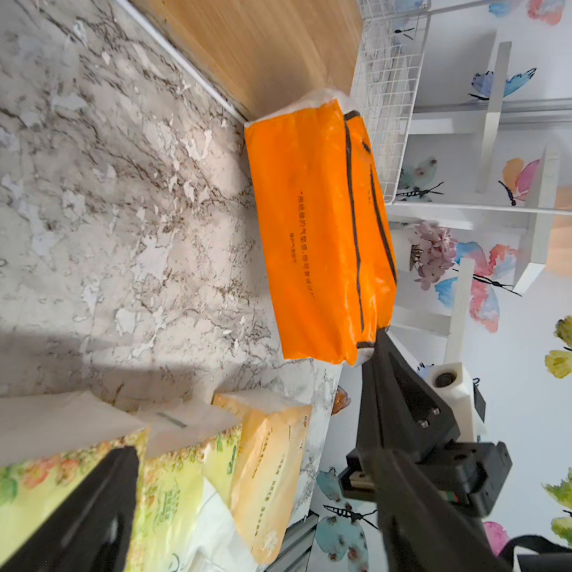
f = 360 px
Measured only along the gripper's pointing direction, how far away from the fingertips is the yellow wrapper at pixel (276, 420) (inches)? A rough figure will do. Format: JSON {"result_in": 5}
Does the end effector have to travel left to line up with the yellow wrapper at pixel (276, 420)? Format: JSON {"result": false}
